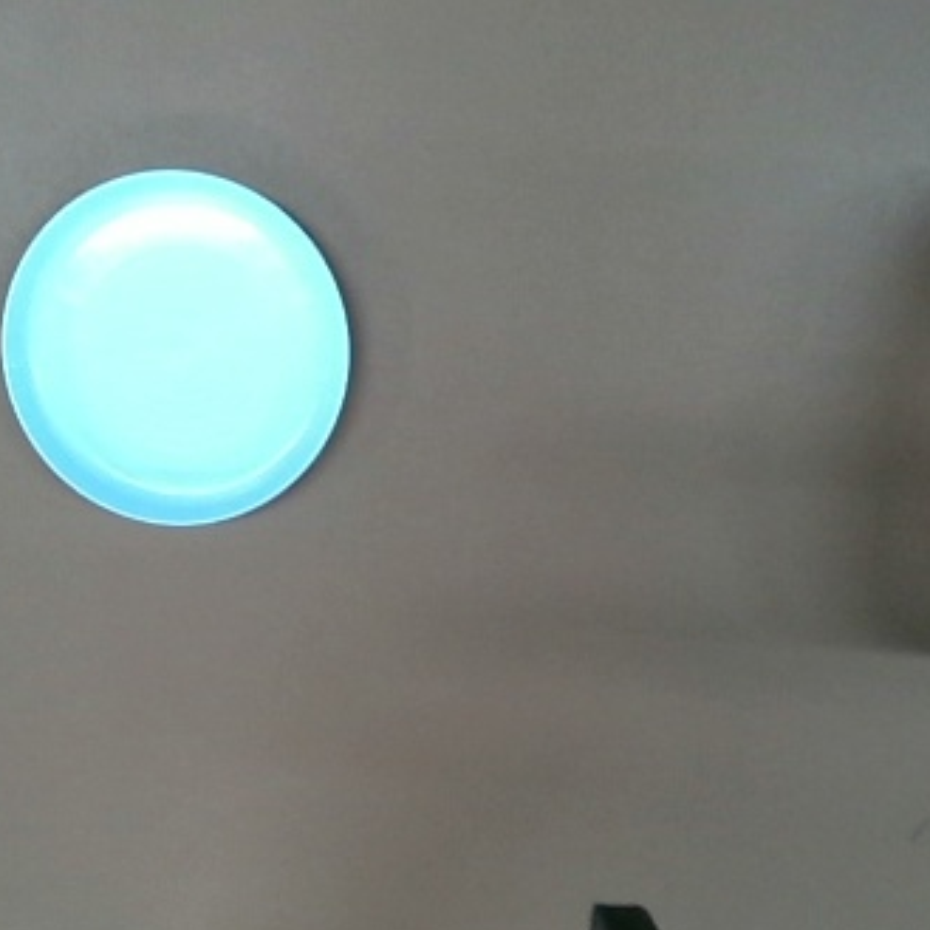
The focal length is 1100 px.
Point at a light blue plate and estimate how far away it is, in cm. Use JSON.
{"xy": [176, 329], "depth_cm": 58.5}
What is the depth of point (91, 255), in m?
0.576
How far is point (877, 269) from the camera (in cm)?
56.4
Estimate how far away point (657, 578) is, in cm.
61.1
